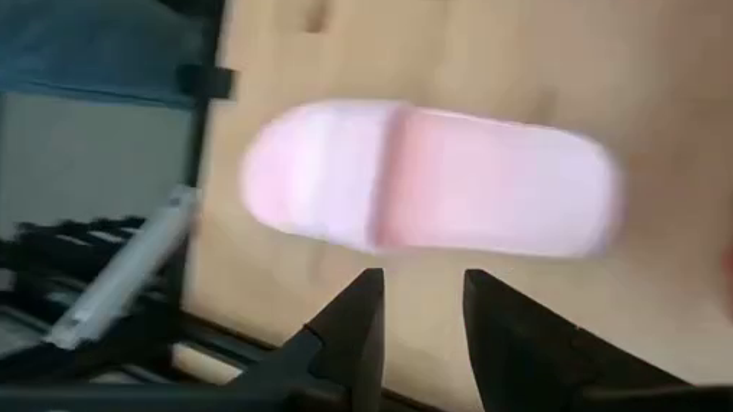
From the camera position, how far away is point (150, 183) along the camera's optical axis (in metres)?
1.488

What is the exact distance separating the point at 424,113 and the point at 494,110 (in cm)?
4.6

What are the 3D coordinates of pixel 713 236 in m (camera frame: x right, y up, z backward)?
(0.200, -0.018, -0.262)

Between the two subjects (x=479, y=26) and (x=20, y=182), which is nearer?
(x=479, y=26)

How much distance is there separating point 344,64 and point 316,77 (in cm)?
2.4

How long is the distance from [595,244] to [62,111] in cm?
183.5

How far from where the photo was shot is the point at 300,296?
0.372m

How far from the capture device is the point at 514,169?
28.0 cm

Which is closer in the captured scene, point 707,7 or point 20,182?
point 707,7

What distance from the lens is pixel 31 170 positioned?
1702mm

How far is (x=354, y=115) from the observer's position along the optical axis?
29.3 cm

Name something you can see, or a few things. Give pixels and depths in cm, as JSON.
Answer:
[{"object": "pink slide", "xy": [435, 182], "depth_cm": 29.5}]

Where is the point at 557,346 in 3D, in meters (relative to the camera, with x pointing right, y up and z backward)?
(0.028, -0.020, -0.067)

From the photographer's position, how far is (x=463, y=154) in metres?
0.291

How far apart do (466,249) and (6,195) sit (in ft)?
6.628

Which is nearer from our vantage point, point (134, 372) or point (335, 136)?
point (335, 136)

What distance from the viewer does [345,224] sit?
28.9 cm

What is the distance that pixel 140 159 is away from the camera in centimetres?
149.4
